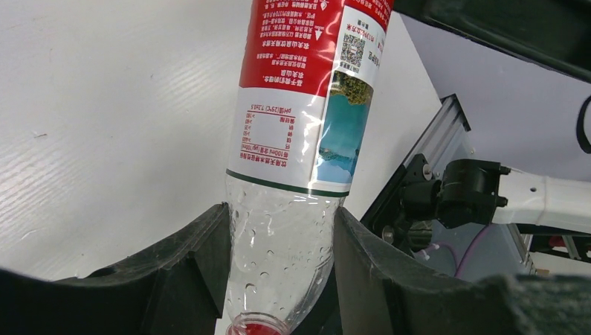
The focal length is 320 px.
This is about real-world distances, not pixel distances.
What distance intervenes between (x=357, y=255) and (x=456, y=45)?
70.1 cm

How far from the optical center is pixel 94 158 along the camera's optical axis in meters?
0.28

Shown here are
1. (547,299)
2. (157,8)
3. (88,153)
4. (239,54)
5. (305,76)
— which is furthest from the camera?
(239,54)

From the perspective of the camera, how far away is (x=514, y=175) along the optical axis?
42.7cm

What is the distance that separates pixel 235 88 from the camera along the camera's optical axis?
37.7cm

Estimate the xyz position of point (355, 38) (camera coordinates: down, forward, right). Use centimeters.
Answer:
(-5.0, 12.6, 2.3)

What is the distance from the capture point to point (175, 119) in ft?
1.08

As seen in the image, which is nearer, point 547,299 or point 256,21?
point 547,299

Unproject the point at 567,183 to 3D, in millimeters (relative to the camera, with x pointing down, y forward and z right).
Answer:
(20, 408, 346)

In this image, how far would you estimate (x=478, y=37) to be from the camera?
127 millimetres

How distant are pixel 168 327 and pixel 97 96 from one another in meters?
0.28

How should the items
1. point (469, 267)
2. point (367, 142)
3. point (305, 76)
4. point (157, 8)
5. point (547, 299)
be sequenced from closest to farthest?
point (547, 299), point (305, 76), point (157, 8), point (367, 142), point (469, 267)

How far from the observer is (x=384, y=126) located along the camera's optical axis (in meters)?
0.55

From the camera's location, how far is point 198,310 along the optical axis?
0.09 m

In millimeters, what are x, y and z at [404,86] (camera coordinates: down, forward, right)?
(-148, 598, 200)

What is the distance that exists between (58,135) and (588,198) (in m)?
0.57

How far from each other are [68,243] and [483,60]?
2.420ft

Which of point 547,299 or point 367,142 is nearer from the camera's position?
point 547,299

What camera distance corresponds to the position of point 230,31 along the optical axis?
0.38 meters

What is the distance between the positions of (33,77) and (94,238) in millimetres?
141

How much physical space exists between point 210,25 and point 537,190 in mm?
450

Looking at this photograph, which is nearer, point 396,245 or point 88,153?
point 88,153

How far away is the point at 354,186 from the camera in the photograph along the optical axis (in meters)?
0.48
